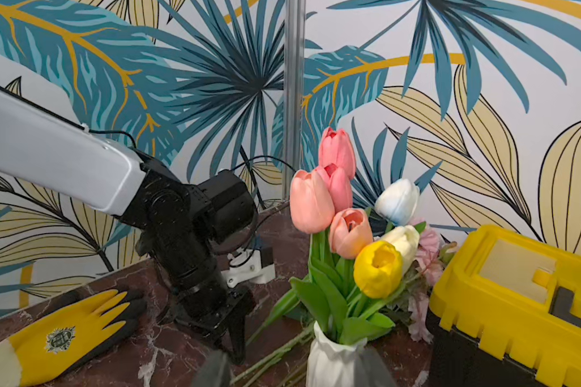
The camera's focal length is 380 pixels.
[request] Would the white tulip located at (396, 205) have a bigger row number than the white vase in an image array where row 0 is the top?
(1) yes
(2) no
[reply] 2
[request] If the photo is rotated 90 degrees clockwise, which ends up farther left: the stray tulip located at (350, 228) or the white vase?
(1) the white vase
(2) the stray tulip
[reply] 1
